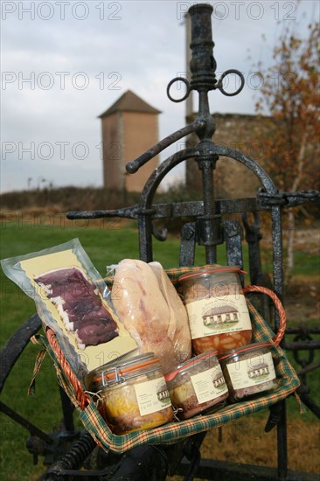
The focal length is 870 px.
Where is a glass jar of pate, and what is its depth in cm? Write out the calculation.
Position in the image: (132, 393)
Opposite edges: (89, 372), (171, 419)
Size in the image = √((171 − 89)² + (419 − 372)²) = 95 px
Physical size ≈ 14.4 cm
Distance from the camera = focal length × physical size ÷ size in the image = 870 × 14.4 ÷ 95 = 131.9 cm
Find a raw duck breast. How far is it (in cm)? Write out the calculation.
Position in the image: (79, 306)
Opposite edges: (52, 270), (107, 341)
Size in the image = √((107 − 52)² + (341 − 270)²) = 90 px
Physical size ≈ 14.6 cm
Distance from the camera = focal length × physical size ÷ size in the image = 870 × 14.6 ÷ 90 = 141.1 cm
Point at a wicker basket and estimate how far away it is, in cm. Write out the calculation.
Position in the image: (193, 422)
Opposite edges: (78, 409), (288, 365)
Size in the image = √((288 − 78)² + (409 − 365)²) = 215 px
Physical size ≈ 32.7 cm
Distance from the camera = focal length × physical size ÷ size in the image = 870 × 32.7 ÷ 215 = 132.3 cm
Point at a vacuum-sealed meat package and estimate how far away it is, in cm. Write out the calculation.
Position in the image: (152, 311)
Opposite edges: (124, 259), (179, 364)
Size in the image = √((179 − 124)² + (364 − 259)²) = 119 px
Physical size ≈ 19.7 cm
Distance from the camera = focal length × physical size ÷ size in the image = 870 × 19.7 ÷ 119 = 144.0 cm
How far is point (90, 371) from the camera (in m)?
1.352
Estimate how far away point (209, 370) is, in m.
1.379
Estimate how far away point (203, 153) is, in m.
1.693
